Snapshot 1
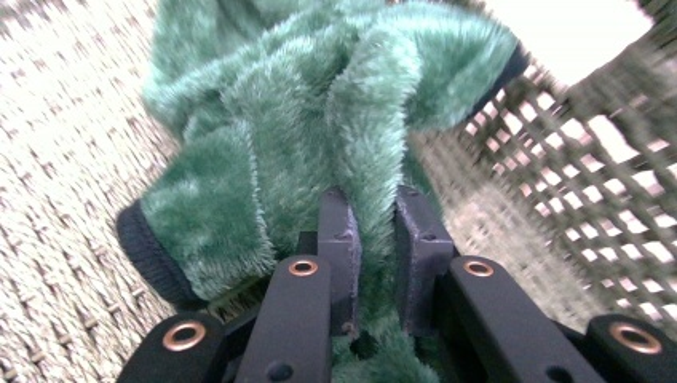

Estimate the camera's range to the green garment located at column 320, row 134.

Around 9.8 centimeters

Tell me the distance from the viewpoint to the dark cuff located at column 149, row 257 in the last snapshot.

Around 9.7 centimeters

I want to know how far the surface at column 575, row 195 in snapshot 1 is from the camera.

Around 14.3 centimeters

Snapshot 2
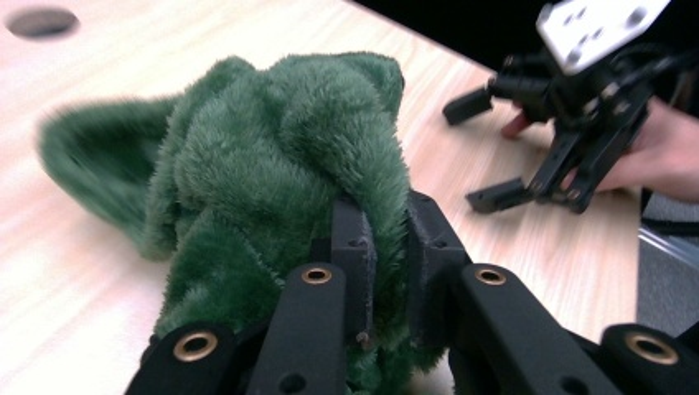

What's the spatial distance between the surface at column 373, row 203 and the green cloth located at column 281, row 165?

Around 2.7 centimeters

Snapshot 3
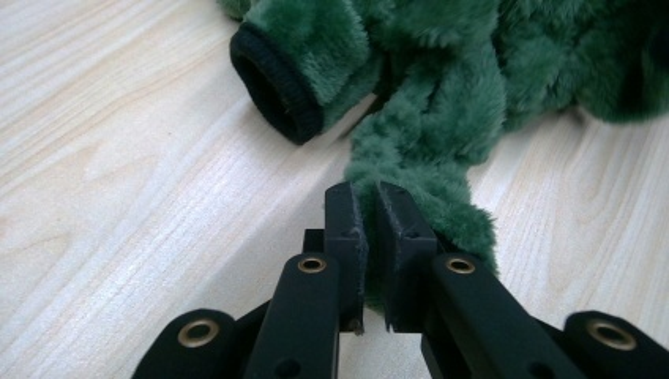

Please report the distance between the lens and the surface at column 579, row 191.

Around 16.4 centimeters

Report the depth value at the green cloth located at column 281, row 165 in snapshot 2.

Around 9.8 centimeters

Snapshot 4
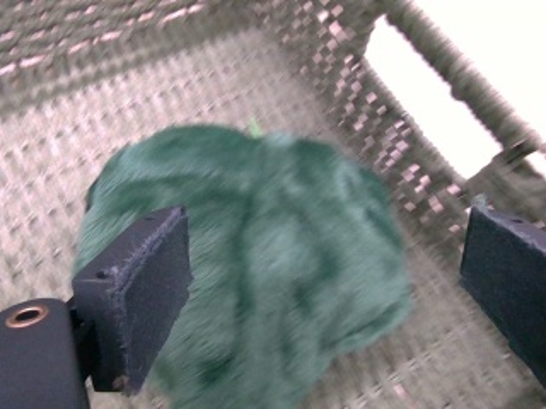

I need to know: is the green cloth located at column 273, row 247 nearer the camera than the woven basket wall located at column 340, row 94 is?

Yes

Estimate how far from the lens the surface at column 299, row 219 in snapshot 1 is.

Around 9.8 centimeters

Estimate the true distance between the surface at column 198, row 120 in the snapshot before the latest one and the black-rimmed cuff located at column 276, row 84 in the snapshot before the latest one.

Around 4.9 centimeters

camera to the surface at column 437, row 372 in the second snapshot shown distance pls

Around 20.1 centimeters

